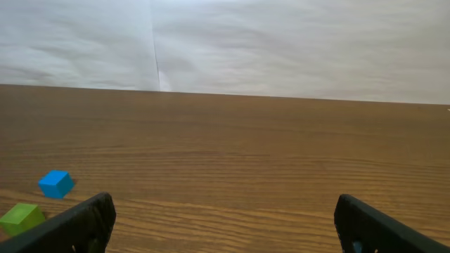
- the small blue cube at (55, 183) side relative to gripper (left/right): Left
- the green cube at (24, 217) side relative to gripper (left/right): Left
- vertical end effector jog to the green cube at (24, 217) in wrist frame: Down 14cm
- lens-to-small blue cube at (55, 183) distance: 31cm
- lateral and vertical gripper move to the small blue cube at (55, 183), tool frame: Left 23cm; down 14cm
